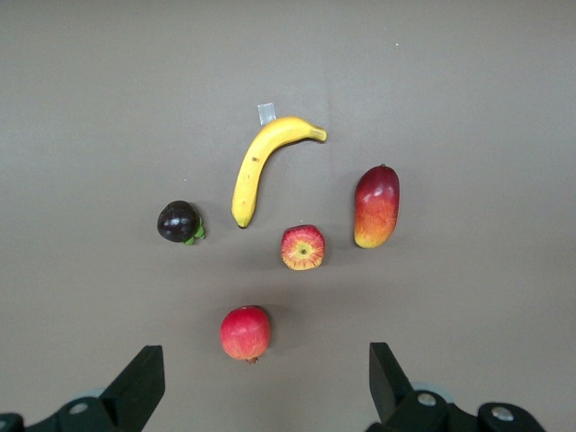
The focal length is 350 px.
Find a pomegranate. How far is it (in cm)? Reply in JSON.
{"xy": [245, 328], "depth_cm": 51.4}
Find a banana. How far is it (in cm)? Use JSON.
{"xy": [283, 130], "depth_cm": 49.6}
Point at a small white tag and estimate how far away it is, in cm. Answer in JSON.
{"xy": [266, 112], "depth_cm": 52.6}
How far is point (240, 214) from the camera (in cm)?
51.8
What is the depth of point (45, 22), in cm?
51.7
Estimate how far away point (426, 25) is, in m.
0.500
